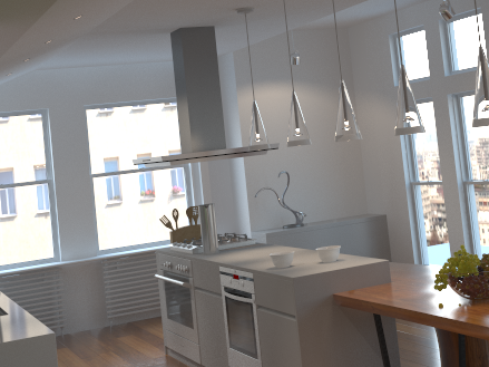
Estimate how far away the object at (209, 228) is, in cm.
717.0
